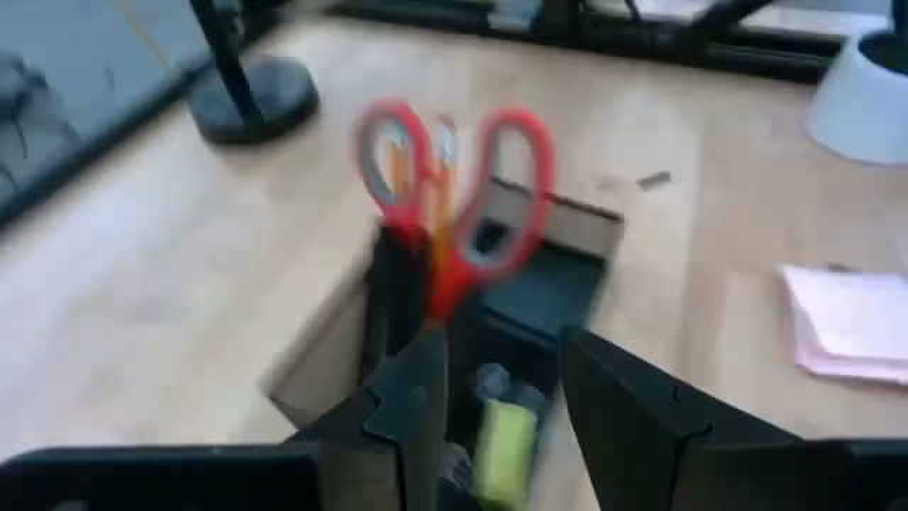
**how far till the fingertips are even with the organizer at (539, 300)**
About 20.1 centimetres.

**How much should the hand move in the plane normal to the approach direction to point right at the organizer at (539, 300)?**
The gripper should go 4.7 centimetres right and 8.2 centimetres down.

